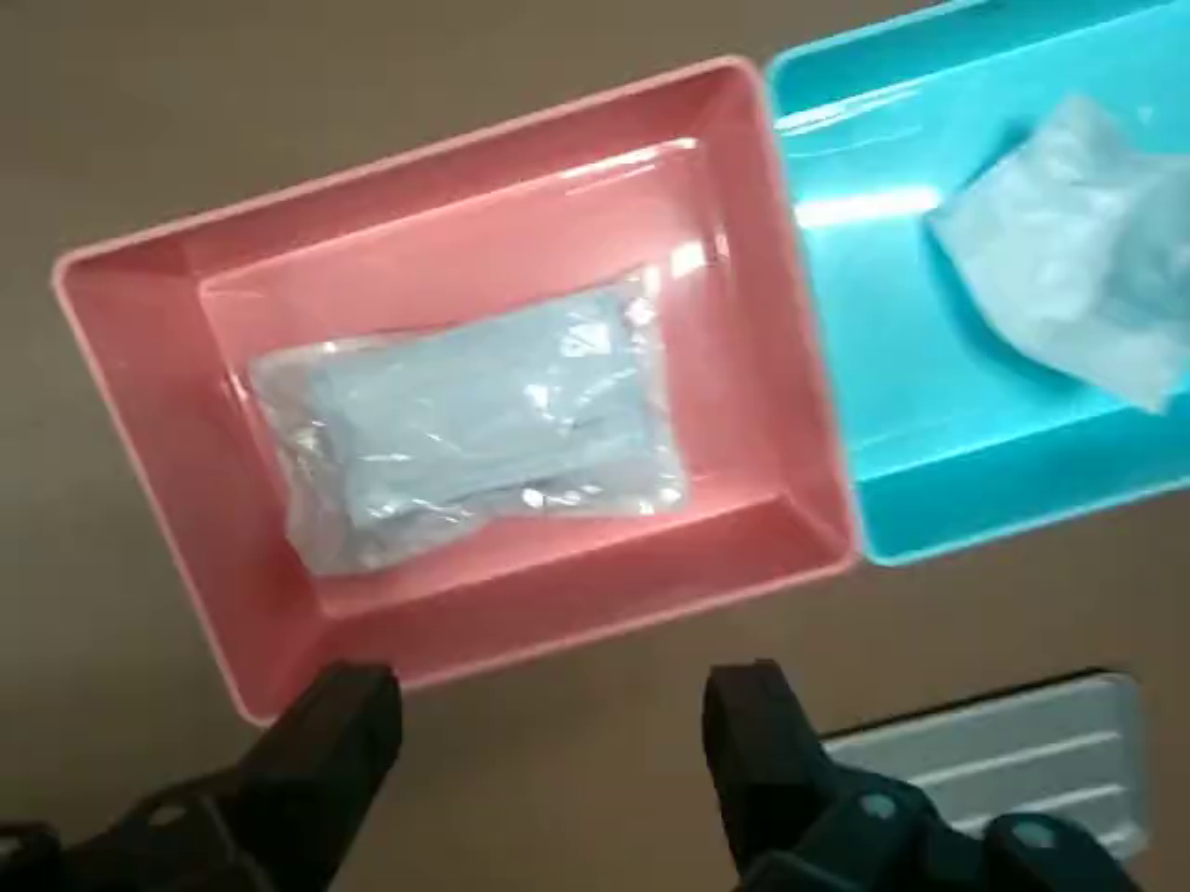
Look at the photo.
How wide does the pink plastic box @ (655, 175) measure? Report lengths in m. approximately 0.324 meters
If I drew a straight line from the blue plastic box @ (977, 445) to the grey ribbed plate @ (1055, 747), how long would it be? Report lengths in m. approximately 0.220 meters
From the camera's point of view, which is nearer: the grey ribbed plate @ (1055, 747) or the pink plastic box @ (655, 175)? the pink plastic box
